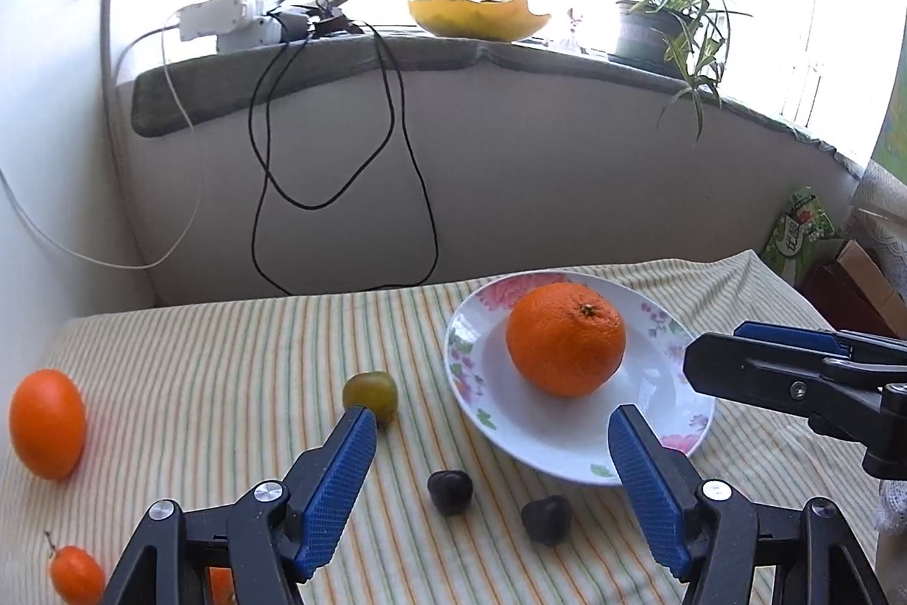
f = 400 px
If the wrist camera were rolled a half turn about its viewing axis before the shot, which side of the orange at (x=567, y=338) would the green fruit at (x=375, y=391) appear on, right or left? right
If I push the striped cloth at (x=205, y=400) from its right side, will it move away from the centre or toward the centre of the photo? away from the centre
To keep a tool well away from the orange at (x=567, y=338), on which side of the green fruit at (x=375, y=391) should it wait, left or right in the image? left
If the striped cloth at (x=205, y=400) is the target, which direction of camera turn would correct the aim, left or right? left
